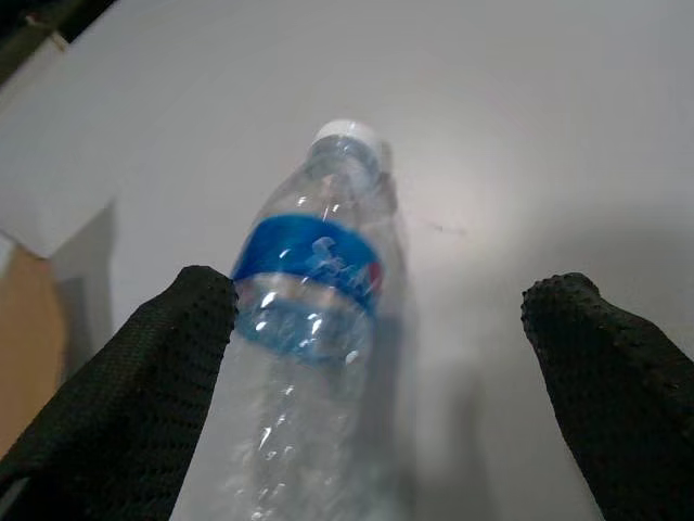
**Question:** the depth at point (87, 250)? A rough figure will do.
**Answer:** 277 mm.

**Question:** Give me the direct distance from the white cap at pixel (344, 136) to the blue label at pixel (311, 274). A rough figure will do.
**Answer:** 72 mm.

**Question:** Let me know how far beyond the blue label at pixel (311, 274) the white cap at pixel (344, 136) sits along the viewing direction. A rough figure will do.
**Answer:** 46 mm.

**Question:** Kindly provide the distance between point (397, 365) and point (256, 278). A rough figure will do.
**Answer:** 63 mm.

